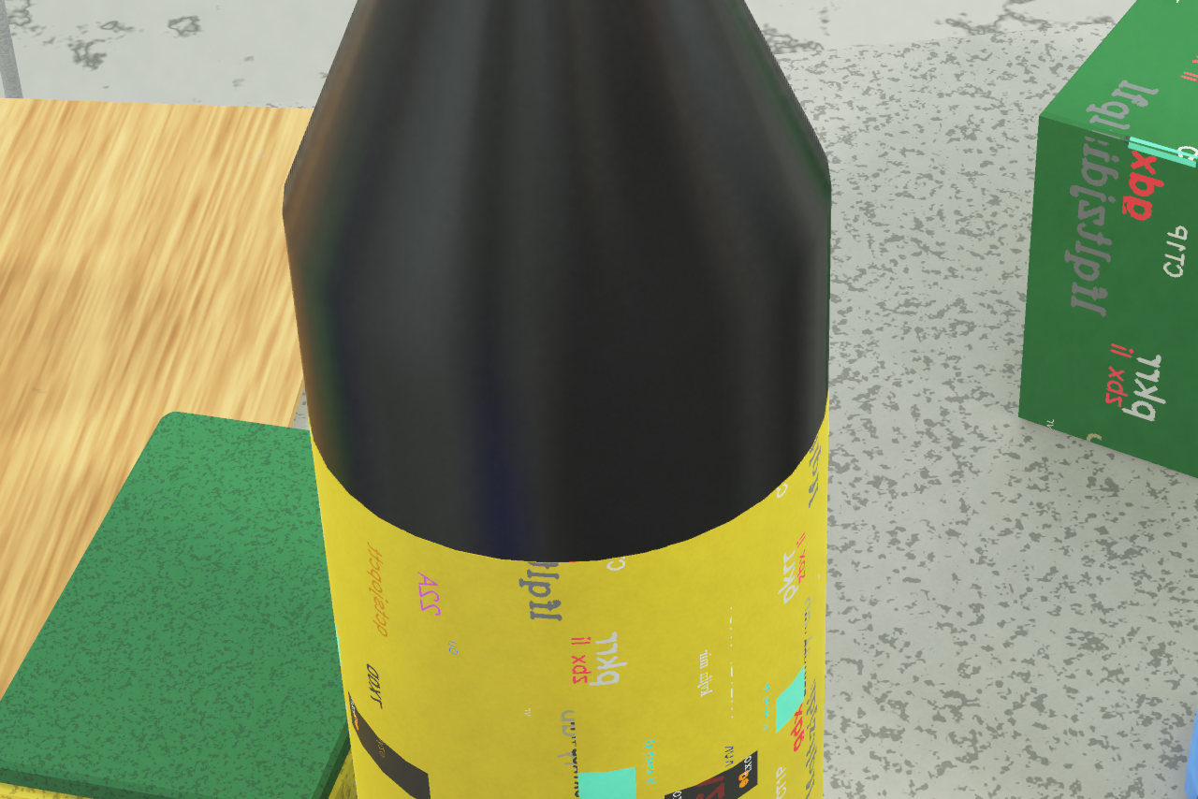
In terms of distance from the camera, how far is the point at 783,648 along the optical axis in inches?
17.32

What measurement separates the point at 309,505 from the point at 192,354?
107 millimetres

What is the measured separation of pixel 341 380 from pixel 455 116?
0.046 metres

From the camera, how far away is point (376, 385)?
399 millimetres

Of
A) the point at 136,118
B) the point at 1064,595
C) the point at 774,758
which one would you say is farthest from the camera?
the point at 136,118

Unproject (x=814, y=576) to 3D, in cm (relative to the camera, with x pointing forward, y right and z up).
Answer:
(44.3, 3.2, -2.6)

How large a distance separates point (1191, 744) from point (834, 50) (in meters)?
0.261

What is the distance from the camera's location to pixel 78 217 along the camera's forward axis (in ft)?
2.378

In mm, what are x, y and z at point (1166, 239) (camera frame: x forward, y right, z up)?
(607, 115, 33)

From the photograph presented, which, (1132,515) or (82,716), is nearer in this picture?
(82,716)

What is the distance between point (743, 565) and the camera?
0.420 meters

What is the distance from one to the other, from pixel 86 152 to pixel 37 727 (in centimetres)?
23.8

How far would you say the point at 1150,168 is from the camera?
59.9 cm

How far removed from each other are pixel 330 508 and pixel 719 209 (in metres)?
0.080

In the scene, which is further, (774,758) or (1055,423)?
(1055,423)

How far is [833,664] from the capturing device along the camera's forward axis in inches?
23.69

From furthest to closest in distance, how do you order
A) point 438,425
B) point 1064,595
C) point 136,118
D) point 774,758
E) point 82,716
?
point 136,118 > point 1064,595 > point 82,716 > point 774,758 > point 438,425

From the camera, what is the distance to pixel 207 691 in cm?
54.9

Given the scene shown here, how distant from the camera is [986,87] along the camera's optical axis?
0.758 metres

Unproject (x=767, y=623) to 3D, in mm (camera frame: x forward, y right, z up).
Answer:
(432, 24, -32)

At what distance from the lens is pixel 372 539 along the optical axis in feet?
1.382

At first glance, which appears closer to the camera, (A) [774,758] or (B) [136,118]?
(A) [774,758]

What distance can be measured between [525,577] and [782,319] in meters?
0.050
